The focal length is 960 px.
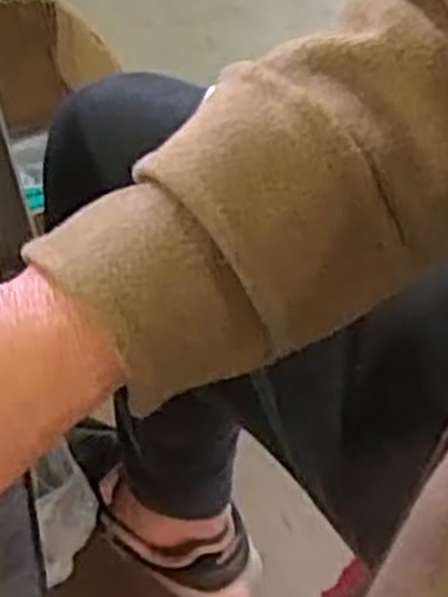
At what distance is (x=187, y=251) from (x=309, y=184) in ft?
0.138

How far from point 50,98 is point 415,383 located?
2.559ft

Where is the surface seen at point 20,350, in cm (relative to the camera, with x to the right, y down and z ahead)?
(-5.7, 1.5, 26.3)

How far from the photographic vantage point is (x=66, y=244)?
0.286m

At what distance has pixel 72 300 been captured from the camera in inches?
10.62

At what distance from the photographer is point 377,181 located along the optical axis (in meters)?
0.300

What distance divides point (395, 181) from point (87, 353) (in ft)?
0.364

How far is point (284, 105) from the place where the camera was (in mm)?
296

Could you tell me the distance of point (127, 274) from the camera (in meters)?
0.273

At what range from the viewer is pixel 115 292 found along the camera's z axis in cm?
27.1

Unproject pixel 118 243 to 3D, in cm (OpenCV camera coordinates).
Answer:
(-3.1, -1.6, 27.9)

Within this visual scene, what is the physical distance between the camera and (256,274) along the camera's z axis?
288 mm

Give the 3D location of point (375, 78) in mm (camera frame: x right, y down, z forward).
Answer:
(47, -70, 308)

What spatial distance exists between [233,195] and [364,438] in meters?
0.245

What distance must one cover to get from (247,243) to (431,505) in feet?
0.525

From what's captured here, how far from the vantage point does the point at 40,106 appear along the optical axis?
1155 mm

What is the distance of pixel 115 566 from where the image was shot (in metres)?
0.797

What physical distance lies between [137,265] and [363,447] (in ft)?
0.837
